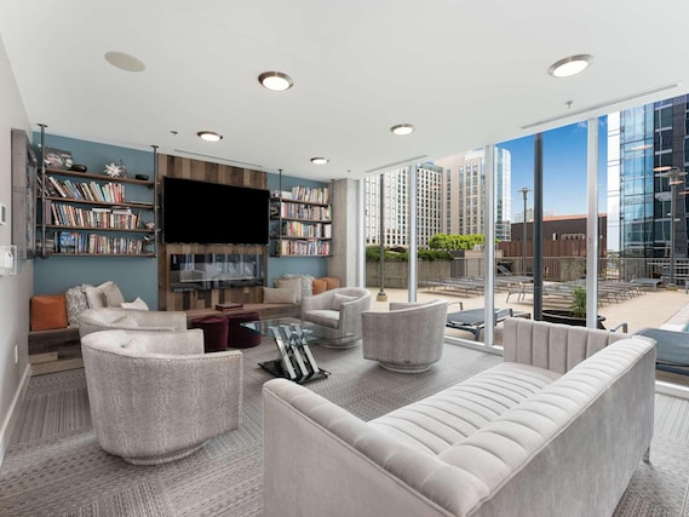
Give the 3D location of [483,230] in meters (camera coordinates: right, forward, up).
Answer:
(1.88, 4.85, 0.38)

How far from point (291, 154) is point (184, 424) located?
395 cm

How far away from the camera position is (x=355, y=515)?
1.01 meters

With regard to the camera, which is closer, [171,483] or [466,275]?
[171,483]

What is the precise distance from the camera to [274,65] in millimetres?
2693

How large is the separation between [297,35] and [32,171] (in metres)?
3.00

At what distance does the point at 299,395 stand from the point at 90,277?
14.9 feet

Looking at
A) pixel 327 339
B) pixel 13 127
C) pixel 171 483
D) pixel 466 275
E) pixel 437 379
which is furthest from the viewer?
pixel 466 275

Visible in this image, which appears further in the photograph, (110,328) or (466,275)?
(466,275)

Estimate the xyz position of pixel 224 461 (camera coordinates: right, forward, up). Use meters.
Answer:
(-0.74, 2.19, -1.26)

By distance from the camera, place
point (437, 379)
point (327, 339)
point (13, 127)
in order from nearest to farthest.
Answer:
1. point (13, 127)
2. point (437, 379)
3. point (327, 339)

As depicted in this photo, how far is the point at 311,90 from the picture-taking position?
10.2 ft

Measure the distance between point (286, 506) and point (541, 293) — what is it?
4157 millimetres

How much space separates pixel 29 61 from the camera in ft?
8.64

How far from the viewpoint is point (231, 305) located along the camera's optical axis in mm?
5376

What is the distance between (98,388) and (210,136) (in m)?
3.21

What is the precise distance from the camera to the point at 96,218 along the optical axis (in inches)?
178

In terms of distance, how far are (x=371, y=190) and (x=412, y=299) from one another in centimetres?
229

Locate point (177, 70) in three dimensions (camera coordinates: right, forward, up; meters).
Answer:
(-1.31, 2.76, 1.47)

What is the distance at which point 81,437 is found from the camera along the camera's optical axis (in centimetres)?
245

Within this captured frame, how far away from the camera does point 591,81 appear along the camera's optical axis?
9.59 ft

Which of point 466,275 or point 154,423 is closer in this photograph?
point 154,423

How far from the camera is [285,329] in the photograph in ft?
12.0
